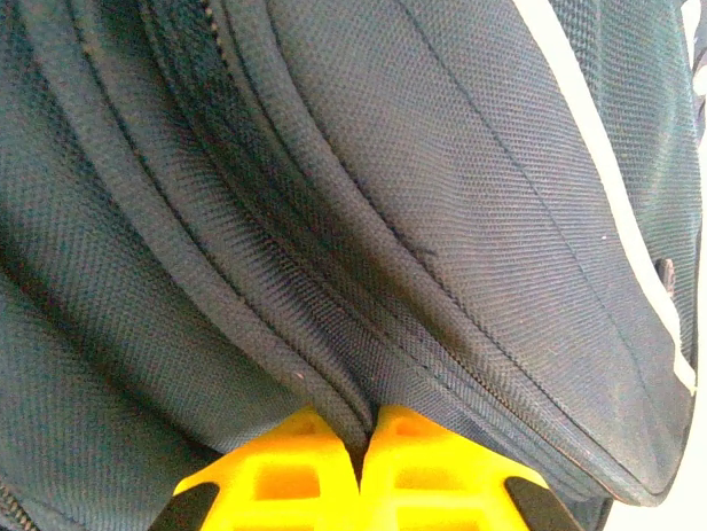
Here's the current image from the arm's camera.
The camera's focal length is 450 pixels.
Does point [68, 142] lie beyond 40 millimeters of the camera? Reply YES or NO. YES.
Estimate how far from the lens point [257, 30] is. About 62 millimeters.
In the actual world, point [68, 301] is how far from point [544, 166]? About 92 millimeters.
